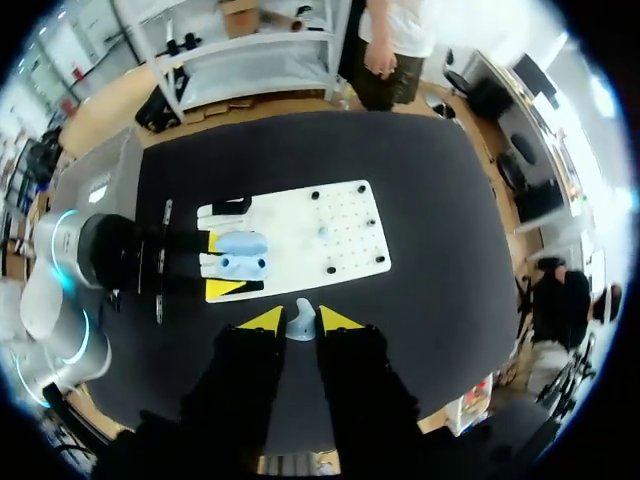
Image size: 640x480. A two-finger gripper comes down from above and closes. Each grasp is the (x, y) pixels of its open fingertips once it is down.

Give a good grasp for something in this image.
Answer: [[233, 198], [235, 222]]

